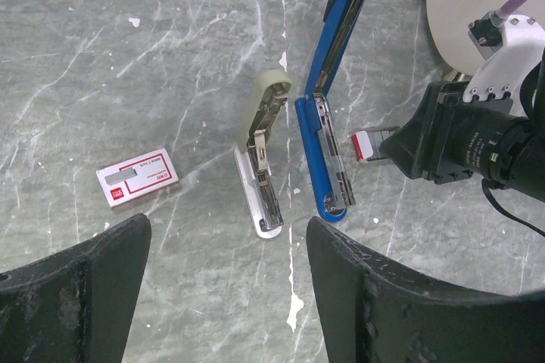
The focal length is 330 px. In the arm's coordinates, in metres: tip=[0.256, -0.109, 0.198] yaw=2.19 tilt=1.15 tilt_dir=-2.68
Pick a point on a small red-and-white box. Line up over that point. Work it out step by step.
Small red-and-white box: at (141, 174)
Where the gripper would land: (173, 243)
Error right in the picture ≈ -0.036 m
Error up in the picture ≈ 0.064 m
Picture right, in the arm's axes = (cos(yaw), sin(yaw)) = (cos(2.19), sin(2.19)) = (-0.580, 0.814)
Picture up, in the arm's axes = (-sin(yaw), cos(yaw)) = (-0.814, -0.580)
Move = error right × picture right + error up × picture up = -0.036 × (-0.580, 0.814) + 0.064 × (-0.814, -0.580) = (-0.031, -0.066) m
Target = tip + move = (0.256, -0.109) + (-0.031, -0.066) = (0.225, -0.175) m
Length of the move = √((-0.031)² + (-0.066)²) = 0.073 m
Lined up before moving (within 0.02 m)? 0.073 ≥ 0.02, so no
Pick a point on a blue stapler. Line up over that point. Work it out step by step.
Blue stapler: at (331, 183)
Where the gripper would land: (173, 243)
Error right in the picture ≈ 0.170 m
Error up in the picture ≈ 0.069 m
Picture right, in the arm's axes = (cos(yaw), sin(yaw)) = (cos(2.19), sin(2.19)) = (-0.580, 0.814)
Picture up, in the arm's axes = (-sin(yaw), cos(yaw)) = (-0.814, -0.580)
Move = error right × picture right + error up × picture up = 0.170 × (-0.580, 0.814) + 0.069 × (-0.814, -0.580) = (-0.155, 0.098) m
Target = tip + move = (0.256, -0.109) + (-0.155, 0.098) = (0.101, -0.011) m
Length of the move = √((-0.155)² + 0.098²) = 0.183 m
Lined up before moving (within 0.02 m)? 0.183 ≥ 0.02, so no
